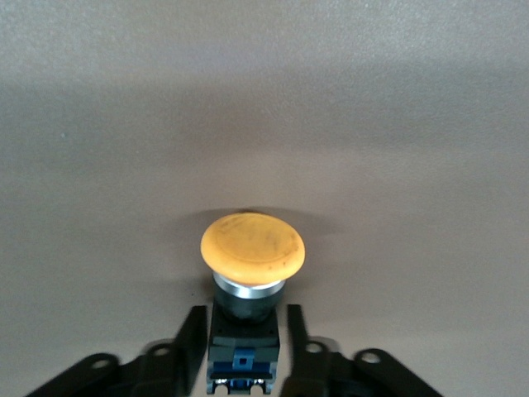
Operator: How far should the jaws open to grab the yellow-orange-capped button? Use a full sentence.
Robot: The breadth of the yellow-orange-capped button is about 3.8 centimeters.
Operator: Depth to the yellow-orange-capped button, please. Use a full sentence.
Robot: As far as I can tell, the yellow-orange-capped button is 11.6 centimeters from the camera.
